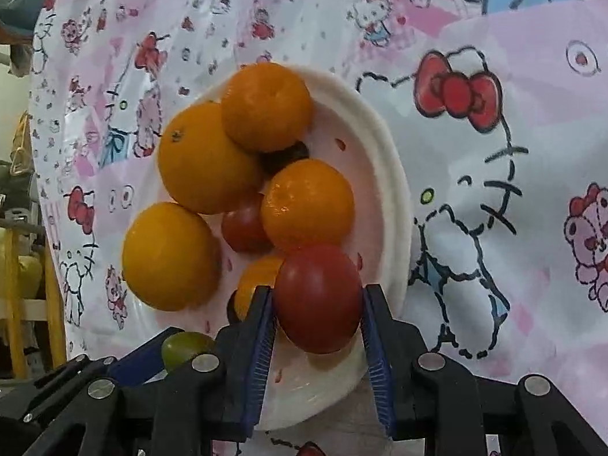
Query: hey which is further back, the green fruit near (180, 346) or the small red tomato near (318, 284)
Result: green fruit
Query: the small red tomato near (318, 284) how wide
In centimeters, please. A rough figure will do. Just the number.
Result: 3
